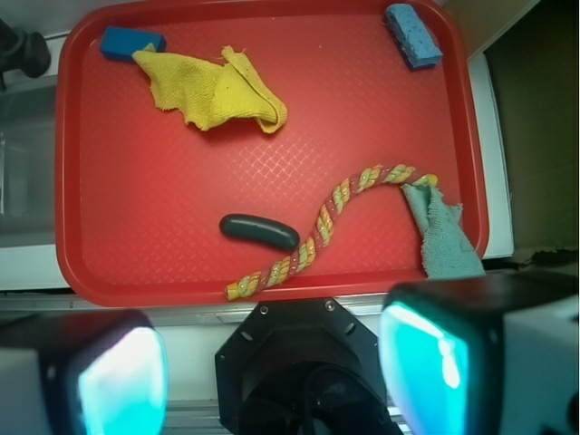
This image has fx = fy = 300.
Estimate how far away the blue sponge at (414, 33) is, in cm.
30.9
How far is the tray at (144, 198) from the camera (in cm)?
31.5
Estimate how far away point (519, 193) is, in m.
0.312
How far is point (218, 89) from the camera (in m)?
0.291
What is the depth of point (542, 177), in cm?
28.4
